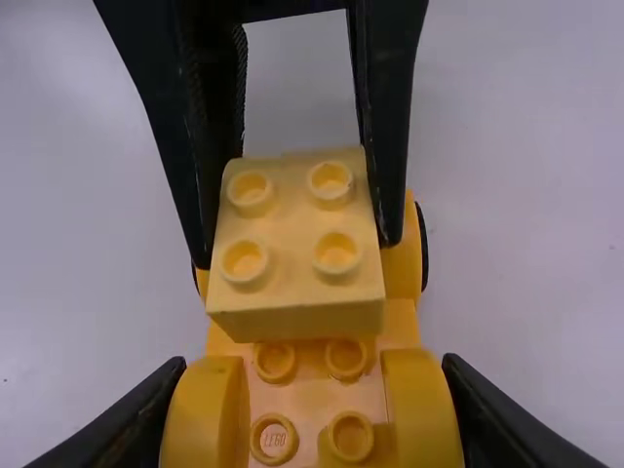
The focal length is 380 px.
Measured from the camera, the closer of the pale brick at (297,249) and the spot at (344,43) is the pale brick at (297,249).
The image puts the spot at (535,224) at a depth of 13 centimetres.
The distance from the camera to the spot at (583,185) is 13 centimetres.
